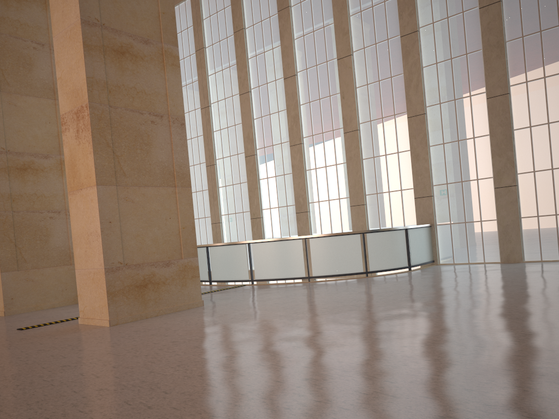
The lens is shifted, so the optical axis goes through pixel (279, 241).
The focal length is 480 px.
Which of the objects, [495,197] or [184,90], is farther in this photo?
[184,90]

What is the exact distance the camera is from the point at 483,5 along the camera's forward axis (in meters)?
18.6

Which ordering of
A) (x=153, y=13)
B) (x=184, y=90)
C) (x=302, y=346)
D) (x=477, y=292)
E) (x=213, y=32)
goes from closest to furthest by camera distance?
1. (x=302, y=346)
2. (x=477, y=292)
3. (x=153, y=13)
4. (x=213, y=32)
5. (x=184, y=90)

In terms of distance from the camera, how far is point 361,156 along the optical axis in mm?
22630

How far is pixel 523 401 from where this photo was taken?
15.9 ft

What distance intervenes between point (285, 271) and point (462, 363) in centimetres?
1247

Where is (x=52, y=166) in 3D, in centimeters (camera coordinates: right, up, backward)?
(-838, 275, -1781)

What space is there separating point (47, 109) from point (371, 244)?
13.0 metres

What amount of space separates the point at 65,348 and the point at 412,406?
7.44m

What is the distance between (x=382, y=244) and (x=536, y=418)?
1412cm

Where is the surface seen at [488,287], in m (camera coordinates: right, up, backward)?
(5.51, -1.23, -12.74)

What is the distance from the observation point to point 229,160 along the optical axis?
92.9 ft

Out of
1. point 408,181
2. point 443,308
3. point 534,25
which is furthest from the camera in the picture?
point 408,181

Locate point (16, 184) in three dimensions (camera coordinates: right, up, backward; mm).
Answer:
(-9167, 1967, -16812)

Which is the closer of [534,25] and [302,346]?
[302,346]

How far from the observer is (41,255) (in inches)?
683

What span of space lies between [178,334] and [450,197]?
14144mm

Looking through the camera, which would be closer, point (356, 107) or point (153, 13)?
point (153, 13)

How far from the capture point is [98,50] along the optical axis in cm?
1223

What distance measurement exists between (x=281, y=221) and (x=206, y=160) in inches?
268

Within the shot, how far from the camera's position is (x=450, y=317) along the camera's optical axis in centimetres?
935

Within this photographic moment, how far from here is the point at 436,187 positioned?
2048cm

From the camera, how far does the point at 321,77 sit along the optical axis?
2381 cm
